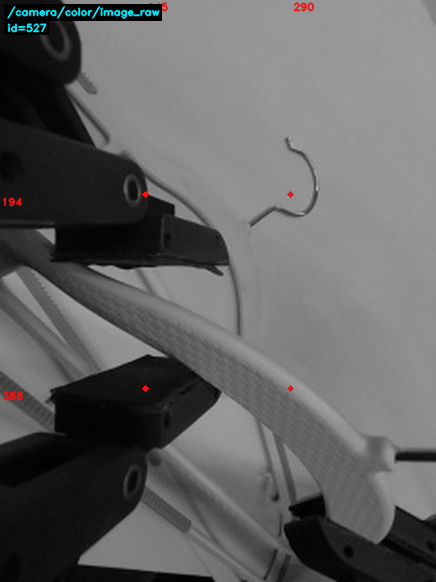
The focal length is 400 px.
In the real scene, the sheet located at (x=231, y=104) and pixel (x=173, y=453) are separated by 21 centimetres, point to point.
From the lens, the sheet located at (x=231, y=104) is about 24 centimetres away.
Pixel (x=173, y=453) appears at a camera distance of 22 centimetres.
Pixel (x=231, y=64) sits 24 centimetres from the camera.
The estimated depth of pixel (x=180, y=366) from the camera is 9 centimetres.
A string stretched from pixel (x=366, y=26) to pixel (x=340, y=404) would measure 30 centimetres.
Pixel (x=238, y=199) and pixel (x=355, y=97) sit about 15 centimetres from each other.
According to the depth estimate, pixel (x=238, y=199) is 24 centimetres from the camera.
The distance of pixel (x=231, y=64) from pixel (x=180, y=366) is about 21 centimetres.
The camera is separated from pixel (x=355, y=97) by 30 centimetres.
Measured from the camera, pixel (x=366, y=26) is 31 centimetres away.
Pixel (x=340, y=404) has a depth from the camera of 30 centimetres.
